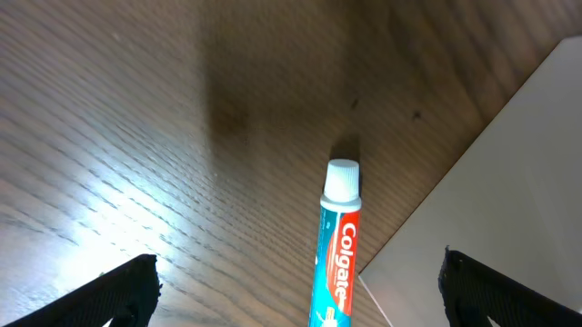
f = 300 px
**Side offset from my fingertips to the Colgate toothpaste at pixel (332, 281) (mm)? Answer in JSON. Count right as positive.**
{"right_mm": 22}

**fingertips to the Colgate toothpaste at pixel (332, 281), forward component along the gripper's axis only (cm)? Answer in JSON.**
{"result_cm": 4.5}

